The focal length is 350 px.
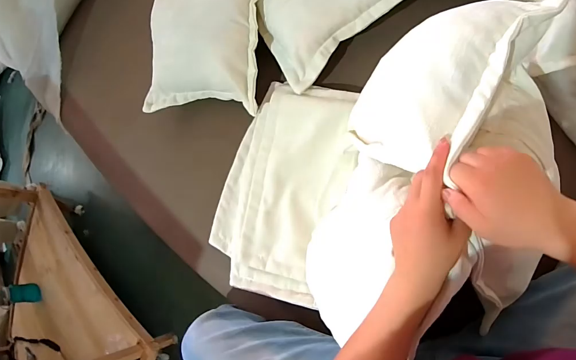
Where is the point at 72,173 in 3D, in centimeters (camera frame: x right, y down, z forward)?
(-101.8, -3.8, 140.4)

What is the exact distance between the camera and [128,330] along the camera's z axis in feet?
3.229

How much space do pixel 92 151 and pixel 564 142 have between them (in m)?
1.177

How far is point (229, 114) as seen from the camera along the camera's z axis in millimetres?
747

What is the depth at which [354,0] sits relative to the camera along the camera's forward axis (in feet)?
1.928

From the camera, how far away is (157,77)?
2.391ft

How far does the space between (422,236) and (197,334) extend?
17.28 inches

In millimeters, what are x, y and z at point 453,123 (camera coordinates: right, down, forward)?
(174, -62, 341)

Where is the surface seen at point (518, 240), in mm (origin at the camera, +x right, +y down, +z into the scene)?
(192, 52, 248)

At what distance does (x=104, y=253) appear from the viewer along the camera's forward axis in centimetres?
131.1

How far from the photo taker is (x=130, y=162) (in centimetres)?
80.9

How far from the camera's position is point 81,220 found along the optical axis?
1359 mm

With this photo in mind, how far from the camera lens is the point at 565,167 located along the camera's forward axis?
504mm

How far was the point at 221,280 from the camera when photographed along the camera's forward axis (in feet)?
2.352
